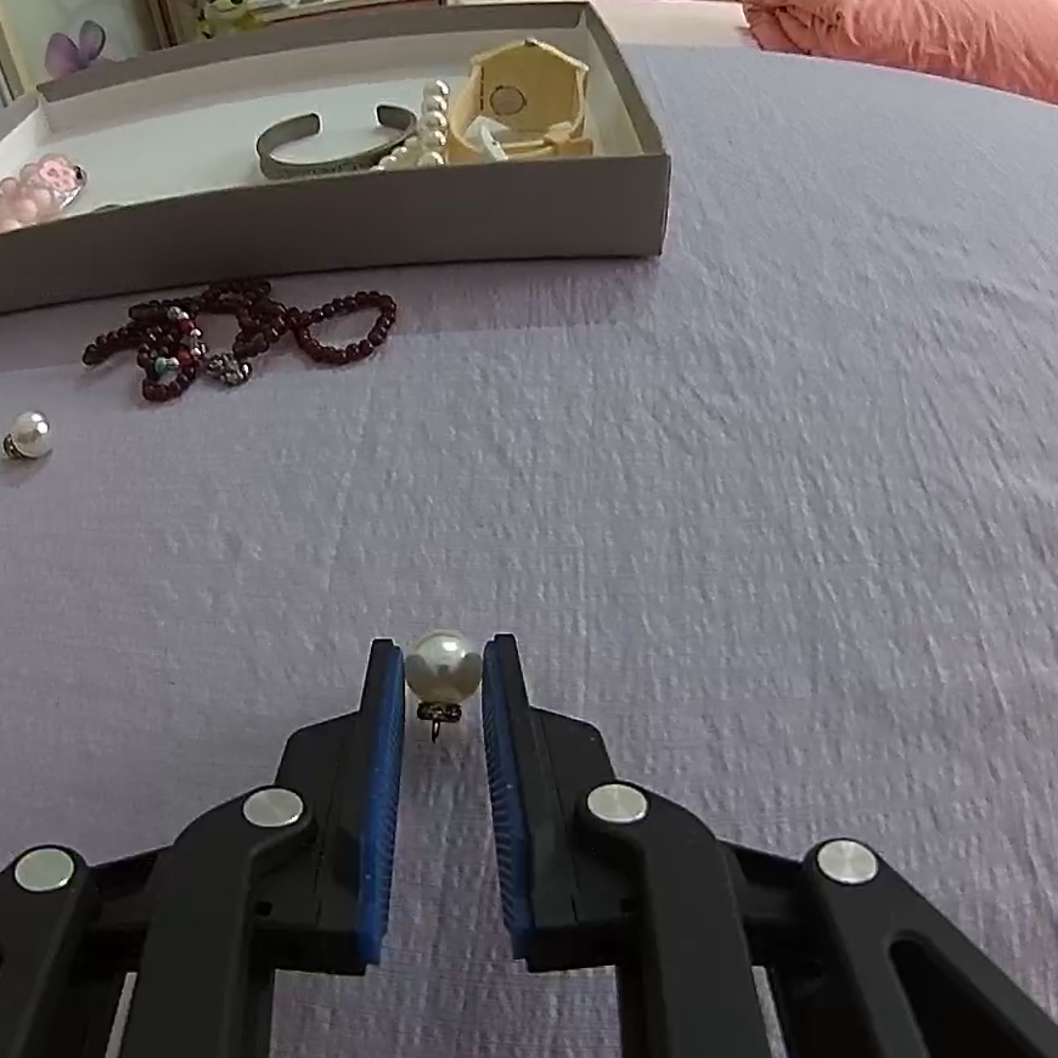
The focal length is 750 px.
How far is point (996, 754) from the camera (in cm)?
10.5
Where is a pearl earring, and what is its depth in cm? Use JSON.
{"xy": [442, 669], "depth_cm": 11.8}
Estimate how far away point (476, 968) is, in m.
0.098
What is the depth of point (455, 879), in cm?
10.8
